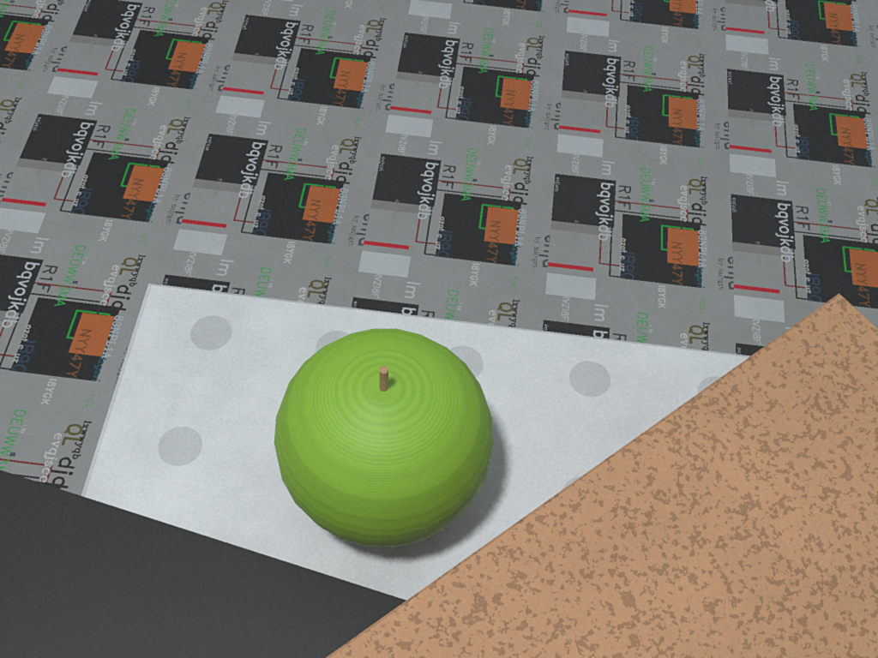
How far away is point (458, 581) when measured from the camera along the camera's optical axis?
0.259 m

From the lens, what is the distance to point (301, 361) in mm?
379

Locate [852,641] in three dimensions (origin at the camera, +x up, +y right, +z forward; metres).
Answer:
(-0.073, 0.096, 0.255)

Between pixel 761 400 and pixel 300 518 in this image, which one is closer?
pixel 761 400

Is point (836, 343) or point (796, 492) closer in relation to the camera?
point (796, 492)

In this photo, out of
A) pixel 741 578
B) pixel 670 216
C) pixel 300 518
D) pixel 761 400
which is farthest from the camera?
pixel 670 216

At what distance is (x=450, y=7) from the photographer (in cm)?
136.1

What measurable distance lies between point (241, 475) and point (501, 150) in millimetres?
927

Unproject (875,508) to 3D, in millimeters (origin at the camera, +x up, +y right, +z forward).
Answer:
(-45, 109, 273)

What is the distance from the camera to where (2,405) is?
1.043 m

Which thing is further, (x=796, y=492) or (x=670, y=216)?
(x=670, y=216)

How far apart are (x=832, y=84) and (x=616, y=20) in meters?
0.273

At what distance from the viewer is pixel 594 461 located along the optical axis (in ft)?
1.191

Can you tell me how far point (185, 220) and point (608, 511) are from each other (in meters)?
0.965

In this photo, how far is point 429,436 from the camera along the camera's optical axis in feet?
0.993

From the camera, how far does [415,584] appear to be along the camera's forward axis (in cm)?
33.8

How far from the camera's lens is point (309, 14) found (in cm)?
134.4

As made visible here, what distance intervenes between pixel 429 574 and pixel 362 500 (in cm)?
5.1

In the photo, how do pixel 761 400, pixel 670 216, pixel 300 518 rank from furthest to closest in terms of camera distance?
pixel 670 216
pixel 300 518
pixel 761 400

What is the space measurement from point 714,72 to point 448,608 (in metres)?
1.174

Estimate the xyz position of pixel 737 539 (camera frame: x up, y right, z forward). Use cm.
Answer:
(-5.1, 7.3, 26.7)

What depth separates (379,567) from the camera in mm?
341

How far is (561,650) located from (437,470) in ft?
0.227
